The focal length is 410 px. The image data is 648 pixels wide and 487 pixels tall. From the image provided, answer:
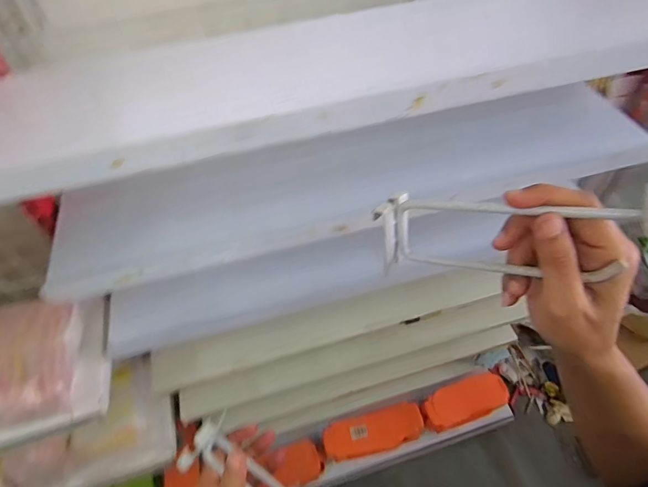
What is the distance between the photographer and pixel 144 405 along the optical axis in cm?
89.2

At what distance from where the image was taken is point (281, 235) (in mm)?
673

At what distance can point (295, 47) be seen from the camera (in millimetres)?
607

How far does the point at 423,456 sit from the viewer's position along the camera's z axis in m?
1.369

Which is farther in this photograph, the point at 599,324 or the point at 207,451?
the point at 207,451

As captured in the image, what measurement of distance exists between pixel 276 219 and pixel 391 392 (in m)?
0.867

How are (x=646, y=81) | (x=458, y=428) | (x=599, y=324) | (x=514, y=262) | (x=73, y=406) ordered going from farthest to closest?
(x=458, y=428)
(x=646, y=81)
(x=73, y=406)
(x=514, y=262)
(x=599, y=324)

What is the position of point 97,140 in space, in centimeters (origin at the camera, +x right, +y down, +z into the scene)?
(-31.0, -14.0, 56.1)

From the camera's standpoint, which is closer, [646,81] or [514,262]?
[514,262]

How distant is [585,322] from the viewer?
24.7 cm

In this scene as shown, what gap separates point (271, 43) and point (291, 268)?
13.48 inches

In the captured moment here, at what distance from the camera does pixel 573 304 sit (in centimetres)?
24.0

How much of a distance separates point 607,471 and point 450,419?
1.006 meters

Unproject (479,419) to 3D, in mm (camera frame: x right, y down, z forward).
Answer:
(503, 570, 1327)

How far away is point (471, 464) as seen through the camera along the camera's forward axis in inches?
53.14

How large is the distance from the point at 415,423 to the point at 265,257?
916mm

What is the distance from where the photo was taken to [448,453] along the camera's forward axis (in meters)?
1.369

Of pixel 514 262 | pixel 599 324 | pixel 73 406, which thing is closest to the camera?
pixel 599 324

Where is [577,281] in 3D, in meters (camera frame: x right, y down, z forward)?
(0.149, 0.023, 0.241)

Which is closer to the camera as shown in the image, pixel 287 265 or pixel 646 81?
pixel 287 265

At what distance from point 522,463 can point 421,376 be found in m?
0.501

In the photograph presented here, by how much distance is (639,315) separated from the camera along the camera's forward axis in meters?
1.373

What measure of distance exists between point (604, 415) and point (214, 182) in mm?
549
